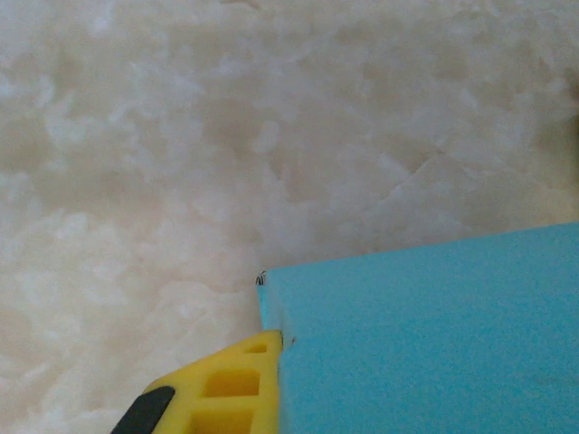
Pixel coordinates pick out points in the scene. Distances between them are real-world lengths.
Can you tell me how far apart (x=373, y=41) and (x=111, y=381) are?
0.289 m

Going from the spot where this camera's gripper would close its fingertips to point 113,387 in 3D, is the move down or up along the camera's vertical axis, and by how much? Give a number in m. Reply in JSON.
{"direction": "down", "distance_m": 0.064}

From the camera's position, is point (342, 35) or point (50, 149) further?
point (342, 35)

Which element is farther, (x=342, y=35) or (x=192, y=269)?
(x=342, y=35)

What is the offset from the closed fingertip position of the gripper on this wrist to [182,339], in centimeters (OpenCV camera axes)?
(-6.2, 3.8, 12.1)

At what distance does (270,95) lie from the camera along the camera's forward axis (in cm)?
24.7

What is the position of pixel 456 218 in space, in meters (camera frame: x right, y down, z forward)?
(0.123, -0.001, 0.252)

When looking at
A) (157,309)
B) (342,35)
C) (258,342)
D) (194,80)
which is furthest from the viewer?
(342,35)

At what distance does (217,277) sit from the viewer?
0.223m

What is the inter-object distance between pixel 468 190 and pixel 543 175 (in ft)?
0.213

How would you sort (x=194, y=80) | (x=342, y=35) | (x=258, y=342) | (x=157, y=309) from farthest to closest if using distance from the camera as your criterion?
(x=342, y=35) → (x=194, y=80) → (x=157, y=309) → (x=258, y=342)

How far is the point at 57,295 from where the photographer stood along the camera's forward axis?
0.209 meters

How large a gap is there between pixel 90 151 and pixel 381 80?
0.677ft

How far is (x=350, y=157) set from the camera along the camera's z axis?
0.248 metres

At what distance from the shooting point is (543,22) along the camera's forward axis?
11.38 inches

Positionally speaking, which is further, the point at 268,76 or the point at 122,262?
the point at 268,76

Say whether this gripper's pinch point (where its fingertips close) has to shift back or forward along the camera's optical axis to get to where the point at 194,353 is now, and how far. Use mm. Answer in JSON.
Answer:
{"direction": "forward", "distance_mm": 121}

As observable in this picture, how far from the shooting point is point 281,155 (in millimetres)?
241

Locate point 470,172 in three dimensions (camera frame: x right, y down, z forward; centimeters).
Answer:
(13.7, -3.5, 25.9)

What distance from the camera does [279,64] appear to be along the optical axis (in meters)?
0.252

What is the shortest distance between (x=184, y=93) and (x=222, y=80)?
0.027m

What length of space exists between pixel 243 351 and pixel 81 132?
20.9 centimetres

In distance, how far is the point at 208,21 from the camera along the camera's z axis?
25.0 centimetres

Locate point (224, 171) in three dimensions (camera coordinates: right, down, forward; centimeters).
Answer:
(-3.9, -3.2, 23.5)

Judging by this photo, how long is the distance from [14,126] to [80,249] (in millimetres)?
89

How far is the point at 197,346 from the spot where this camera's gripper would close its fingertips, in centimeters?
13.9

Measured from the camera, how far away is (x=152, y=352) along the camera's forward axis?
21.2cm
